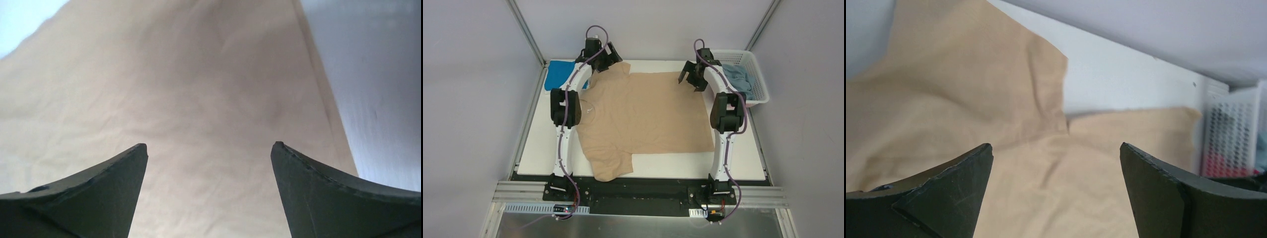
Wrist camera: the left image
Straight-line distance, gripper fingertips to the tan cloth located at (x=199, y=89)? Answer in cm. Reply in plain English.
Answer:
Distance from the claw tips to the tan cloth located at (x=199, y=89) is estimated at 5.4 cm.
